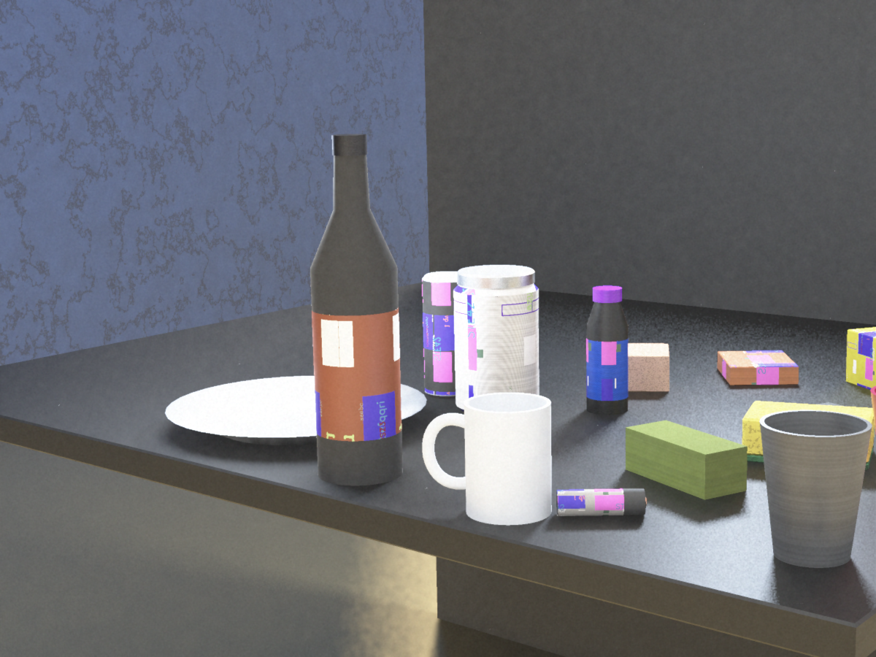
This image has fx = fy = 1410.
depth of the box @ (758,368) (cm) = 157
more remote of the can @ (439,333) and the point at (790,532) = can @ (439,333)
the point at (385,606) depth estimate (cm) = 259
the bottle @ (355,333) depth estimate (cm) = 120
depth to the point at (304,379) (cm) = 156
depth to the point at (485,583) (cm) = 244
